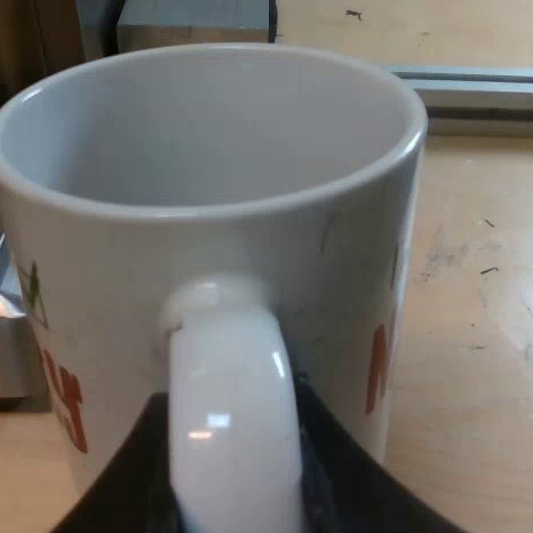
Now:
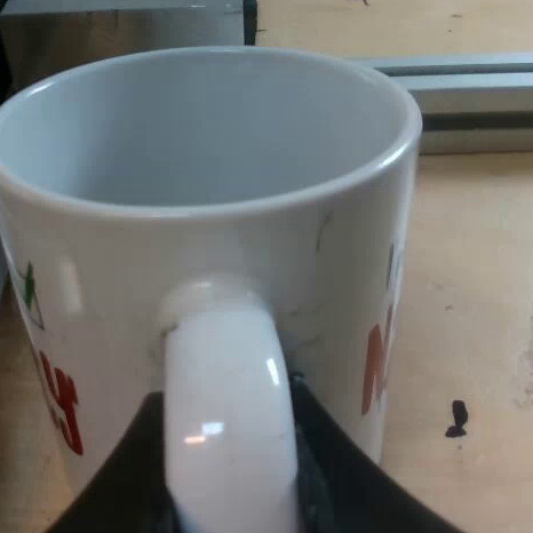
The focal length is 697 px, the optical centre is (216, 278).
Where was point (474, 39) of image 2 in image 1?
[438, 52]
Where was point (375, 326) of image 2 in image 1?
moved
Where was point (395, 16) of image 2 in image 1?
[381, 30]
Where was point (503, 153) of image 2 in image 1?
[443, 137]
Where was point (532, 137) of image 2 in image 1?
[462, 126]
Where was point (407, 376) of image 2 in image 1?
hidden
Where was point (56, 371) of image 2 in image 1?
on the gripper
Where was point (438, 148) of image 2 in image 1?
hidden
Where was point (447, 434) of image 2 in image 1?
hidden
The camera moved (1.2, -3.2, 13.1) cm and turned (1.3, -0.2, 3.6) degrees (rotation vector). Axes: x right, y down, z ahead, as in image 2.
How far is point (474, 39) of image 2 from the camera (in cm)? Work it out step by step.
In image 1: (438, 52)
Lens distortion: small
With the camera's turn undone = (438, 52) rotated by (-1.3, 0.2, -3.6) degrees = (425, 56)
Disparity in x = 425 − 474 = -49 px
Pixels from centre = 425 − 216 = 209 px
Depth = (focal length × move right − pixels from centre × move ahead) / disparity = (697 × 1.2 − 209 × 13.1) / (-49) = (836.4 − 2737.9) / (-49) = -1901.5 / (-49) = 38.8 cm
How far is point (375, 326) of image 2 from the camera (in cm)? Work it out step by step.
In image 1: it moved, so can't triangulate
Depth ≈ 13.6 cm
